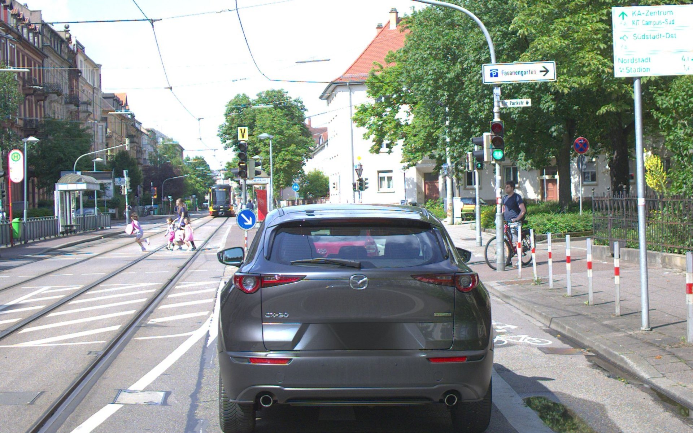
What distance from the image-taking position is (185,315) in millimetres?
16522

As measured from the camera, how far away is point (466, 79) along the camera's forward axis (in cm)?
4531

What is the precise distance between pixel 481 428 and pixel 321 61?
5269cm

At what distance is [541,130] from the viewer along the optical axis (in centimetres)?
4647

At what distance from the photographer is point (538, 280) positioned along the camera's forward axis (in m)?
21.7

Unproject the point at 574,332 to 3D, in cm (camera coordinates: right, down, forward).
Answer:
(271, 141, 1458)

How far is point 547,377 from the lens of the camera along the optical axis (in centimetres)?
1118

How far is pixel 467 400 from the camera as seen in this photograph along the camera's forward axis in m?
7.41

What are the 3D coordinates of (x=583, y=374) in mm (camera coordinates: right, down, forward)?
(2220, 1496, 11497)

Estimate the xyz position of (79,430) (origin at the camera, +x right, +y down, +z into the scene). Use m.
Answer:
(-1.77, 1.45, 8.27)

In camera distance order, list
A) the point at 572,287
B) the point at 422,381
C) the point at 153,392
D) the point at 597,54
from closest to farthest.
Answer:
the point at 422,381 < the point at 153,392 < the point at 572,287 < the point at 597,54

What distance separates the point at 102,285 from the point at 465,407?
52.8 feet

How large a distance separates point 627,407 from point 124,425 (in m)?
3.86

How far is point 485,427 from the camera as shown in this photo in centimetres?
755

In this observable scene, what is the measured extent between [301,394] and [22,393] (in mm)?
3471

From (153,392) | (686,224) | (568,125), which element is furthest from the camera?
(568,125)

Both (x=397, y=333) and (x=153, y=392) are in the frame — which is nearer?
(x=397, y=333)

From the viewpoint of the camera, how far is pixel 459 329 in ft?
24.6

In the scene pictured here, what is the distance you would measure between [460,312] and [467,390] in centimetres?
47

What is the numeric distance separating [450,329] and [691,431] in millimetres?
2360

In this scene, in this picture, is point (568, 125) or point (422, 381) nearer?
point (422, 381)

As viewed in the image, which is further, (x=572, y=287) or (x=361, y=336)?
(x=572, y=287)

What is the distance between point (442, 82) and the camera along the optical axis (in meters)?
44.9
